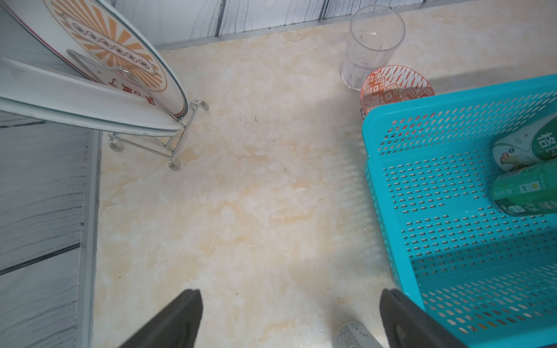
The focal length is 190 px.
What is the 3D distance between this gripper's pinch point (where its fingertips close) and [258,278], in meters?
0.217

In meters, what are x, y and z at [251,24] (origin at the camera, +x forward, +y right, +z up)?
(0.404, -0.067, 0.306)

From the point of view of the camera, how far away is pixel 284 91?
366mm

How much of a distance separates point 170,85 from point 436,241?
1.422 feet

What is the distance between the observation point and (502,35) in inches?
15.52

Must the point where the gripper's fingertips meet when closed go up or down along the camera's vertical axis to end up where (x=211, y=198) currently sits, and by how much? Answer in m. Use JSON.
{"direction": "up", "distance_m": 0.024}

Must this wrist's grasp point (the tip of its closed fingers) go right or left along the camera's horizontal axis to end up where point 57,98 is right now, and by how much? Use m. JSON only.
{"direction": "left", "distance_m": 0.185}

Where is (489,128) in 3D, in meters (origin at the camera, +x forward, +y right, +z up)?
(0.301, 0.317, 0.078)

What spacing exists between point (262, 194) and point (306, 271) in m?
0.129

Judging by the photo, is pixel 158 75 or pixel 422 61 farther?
pixel 422 61

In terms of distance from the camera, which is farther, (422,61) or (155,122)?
(422,61)

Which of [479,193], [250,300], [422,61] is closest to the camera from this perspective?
[250,300]

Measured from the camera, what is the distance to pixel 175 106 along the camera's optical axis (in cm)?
28.1

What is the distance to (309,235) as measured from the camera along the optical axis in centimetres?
30.5

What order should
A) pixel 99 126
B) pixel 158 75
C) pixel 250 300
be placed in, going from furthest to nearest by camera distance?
1. pixel 250 300
2. pixel 158 75
3. pixel 99 126

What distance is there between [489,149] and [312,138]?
0.301 meters

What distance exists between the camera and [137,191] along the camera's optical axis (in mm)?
323

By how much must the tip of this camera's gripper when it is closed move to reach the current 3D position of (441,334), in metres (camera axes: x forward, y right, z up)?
(-0.032, 0.051, 0.004)

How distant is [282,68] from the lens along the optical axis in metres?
0.379

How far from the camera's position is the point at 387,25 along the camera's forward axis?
302mm

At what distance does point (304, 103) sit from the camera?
360mm

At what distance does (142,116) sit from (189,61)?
235 mm

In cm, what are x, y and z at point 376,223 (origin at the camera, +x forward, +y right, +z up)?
(30.8, 14.6, -6.1)

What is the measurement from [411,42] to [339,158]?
0.923ft

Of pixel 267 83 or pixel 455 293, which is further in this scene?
pixel 267 83

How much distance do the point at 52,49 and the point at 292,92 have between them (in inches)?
13.20

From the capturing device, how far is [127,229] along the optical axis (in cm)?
30.9
